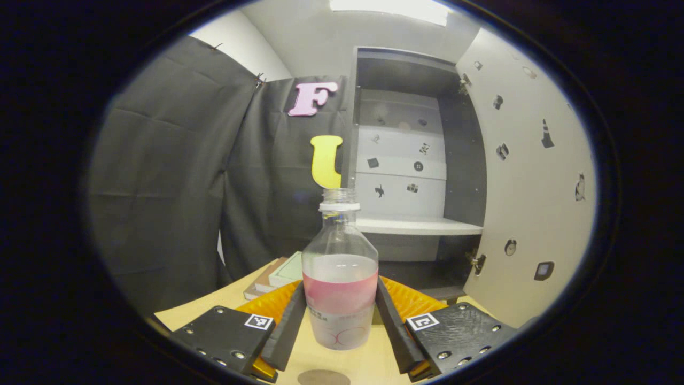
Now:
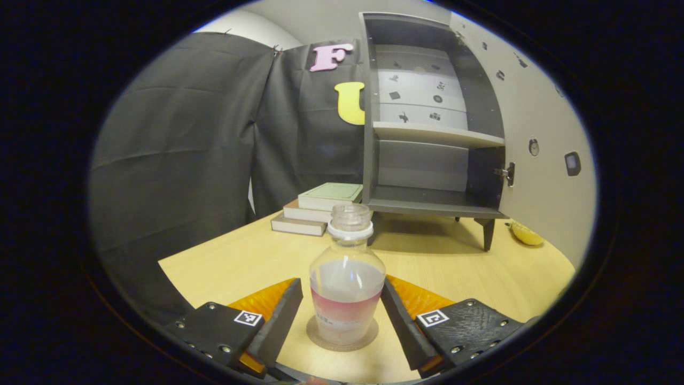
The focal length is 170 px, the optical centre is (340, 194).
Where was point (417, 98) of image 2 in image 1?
[396, 166]
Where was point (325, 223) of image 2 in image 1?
hidden
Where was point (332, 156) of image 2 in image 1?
[302, 220]
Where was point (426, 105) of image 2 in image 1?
[405, 175]
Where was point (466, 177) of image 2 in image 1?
[440, 248]
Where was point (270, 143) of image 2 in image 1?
[240, 196]
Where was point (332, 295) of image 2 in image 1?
moved
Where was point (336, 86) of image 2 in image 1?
[313, 140]
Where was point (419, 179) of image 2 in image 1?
[390, 255]
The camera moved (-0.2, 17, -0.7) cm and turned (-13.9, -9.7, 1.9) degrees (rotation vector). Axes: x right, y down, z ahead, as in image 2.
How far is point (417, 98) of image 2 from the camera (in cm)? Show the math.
Same point in image 1: (396, 166)
Lens distortion: too large to triangulate
Depth by eye: about 53.8 cm
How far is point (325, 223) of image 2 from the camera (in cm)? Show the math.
Same point in image 1: hidden, so can't triangulate
Depth by eye: about 53.4 cm
